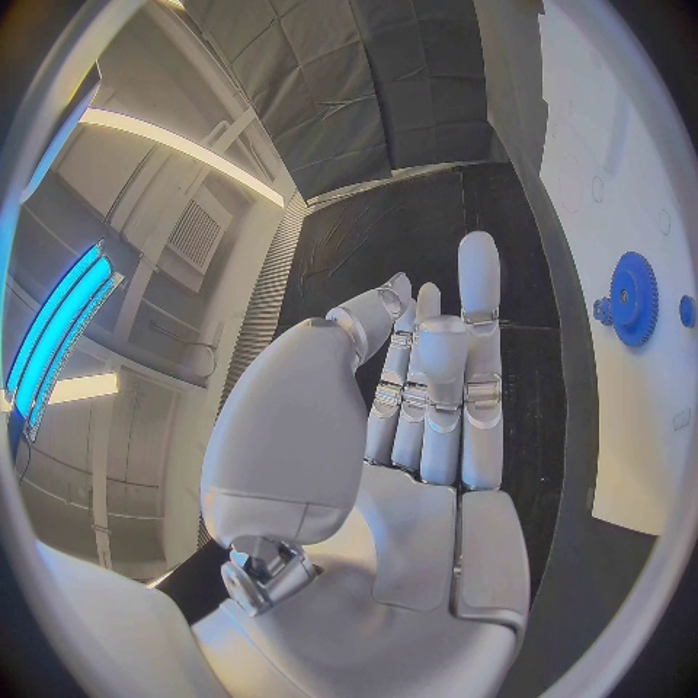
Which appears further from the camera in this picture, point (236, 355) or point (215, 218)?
point (215, 218)

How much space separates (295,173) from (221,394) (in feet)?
4.45

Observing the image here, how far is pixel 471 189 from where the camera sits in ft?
2.75

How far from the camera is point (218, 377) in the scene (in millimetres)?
1222

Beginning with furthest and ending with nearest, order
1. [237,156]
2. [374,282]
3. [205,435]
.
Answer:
[237,156], [205,435], [374,282]

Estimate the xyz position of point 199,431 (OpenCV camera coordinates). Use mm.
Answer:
(-1116, 470, 1130)

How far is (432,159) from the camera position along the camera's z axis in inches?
38.90

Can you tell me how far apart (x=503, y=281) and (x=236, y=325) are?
64.58 inches

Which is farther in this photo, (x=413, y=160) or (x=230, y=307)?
(x=230, y=307)

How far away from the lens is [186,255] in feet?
4.23

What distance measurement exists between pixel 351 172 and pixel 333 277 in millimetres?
681

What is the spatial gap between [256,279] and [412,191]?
1215 millimetres

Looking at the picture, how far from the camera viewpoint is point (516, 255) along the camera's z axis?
653 millimetres

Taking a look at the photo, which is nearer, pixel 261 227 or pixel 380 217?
pixel 380 217

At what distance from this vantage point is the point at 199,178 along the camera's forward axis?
41.37 inches

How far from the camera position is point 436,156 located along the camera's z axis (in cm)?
96.4

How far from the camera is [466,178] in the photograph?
881mm

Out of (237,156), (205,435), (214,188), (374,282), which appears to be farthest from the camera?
(237,156)

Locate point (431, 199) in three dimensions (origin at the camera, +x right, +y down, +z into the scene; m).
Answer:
(0.442, -0.681, 0.929)

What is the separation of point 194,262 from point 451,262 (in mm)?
1995

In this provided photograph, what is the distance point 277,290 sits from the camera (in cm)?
122.2

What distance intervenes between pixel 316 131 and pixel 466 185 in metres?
0.94

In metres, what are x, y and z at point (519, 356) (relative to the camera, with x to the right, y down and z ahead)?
(0.625, 0.018, 0.575)
